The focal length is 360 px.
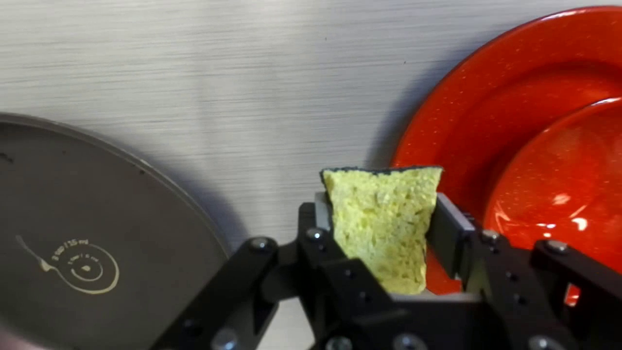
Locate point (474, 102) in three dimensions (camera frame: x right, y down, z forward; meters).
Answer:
(0.118, -0.052, 0.257)

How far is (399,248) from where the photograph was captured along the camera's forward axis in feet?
0.52

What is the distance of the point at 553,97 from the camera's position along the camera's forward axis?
0.27 meters

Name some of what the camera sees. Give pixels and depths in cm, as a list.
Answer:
- red plate [466, 111]: 26.0 cm
- red bowl [559, 161]: 27.8 cm
- sponge [381, 243]: 15.9 cm
- grey countertop [291, 97]: 26.9 cm
- frying pan [160, 234]: 31.9 cm

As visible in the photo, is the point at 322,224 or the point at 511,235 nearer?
the point at 322,224

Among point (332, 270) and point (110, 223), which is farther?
point (110, 223)

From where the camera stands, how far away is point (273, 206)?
31.0 centimetres

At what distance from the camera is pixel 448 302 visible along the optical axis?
3.82 inches

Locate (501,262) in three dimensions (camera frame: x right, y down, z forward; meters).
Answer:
(0.056, 0.026, 0.105)

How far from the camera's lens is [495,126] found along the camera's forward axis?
0.893ft

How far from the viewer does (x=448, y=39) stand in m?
0.25

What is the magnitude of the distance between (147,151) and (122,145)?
0.066 feet

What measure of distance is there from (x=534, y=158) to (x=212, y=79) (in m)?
0.25

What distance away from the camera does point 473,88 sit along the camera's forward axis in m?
0.25

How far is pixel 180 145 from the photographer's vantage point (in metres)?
0.28

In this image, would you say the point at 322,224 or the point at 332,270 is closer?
the point at 332,270

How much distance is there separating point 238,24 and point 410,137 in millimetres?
145

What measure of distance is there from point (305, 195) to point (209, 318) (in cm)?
21.9
